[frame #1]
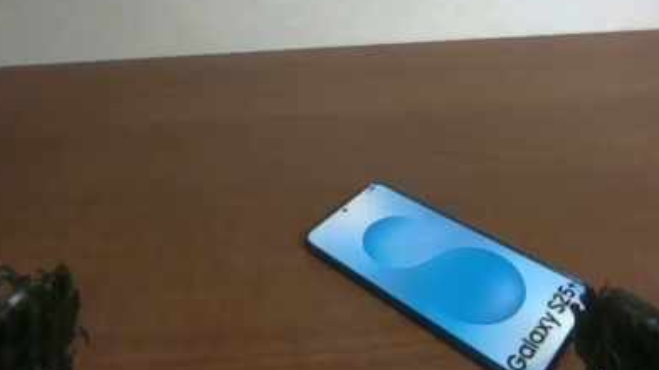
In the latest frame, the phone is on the right.
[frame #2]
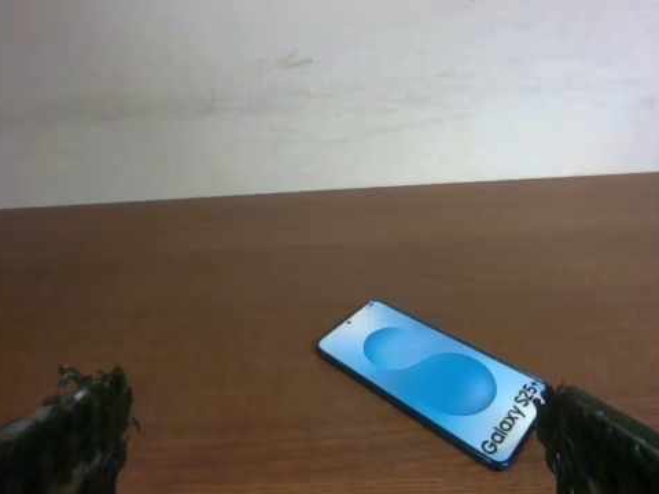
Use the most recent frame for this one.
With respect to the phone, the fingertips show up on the left side of the frame.
